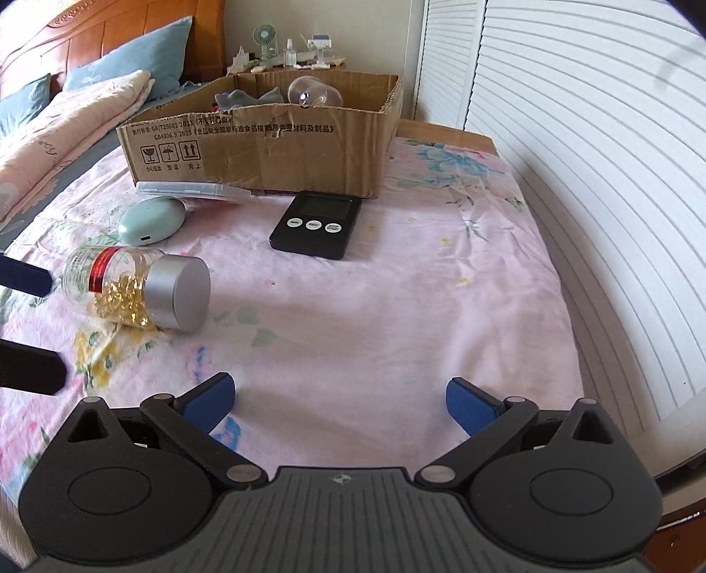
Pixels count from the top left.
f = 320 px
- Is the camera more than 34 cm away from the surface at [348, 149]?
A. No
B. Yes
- A
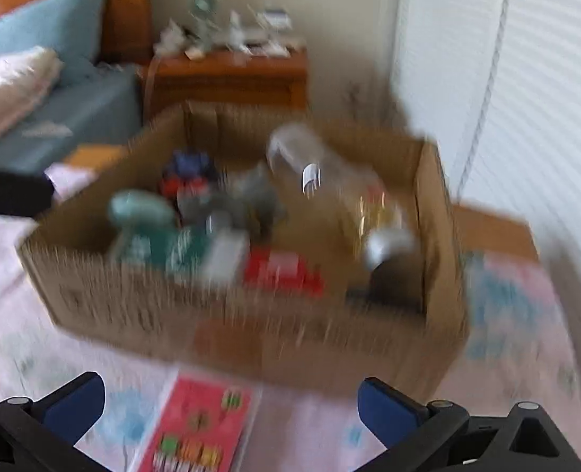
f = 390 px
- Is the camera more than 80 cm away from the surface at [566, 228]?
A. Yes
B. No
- B
